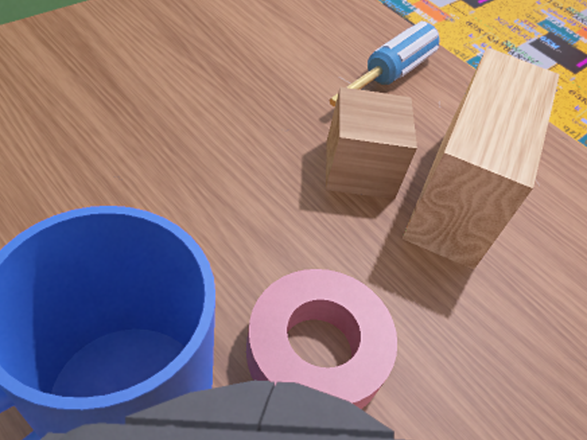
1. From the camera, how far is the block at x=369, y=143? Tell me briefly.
27.8 cm from the camera.
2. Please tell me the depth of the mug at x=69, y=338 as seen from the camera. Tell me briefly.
I'd estimate 21.6 cm.
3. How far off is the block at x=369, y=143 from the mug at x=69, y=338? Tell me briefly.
~16.5 cm
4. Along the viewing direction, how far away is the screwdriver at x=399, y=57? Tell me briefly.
35.8 cm from the camera.
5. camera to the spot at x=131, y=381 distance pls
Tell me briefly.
That's 22.3 cm.
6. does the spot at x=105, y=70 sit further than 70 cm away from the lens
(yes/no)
no
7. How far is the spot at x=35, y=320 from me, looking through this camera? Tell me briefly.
18.9 cm.
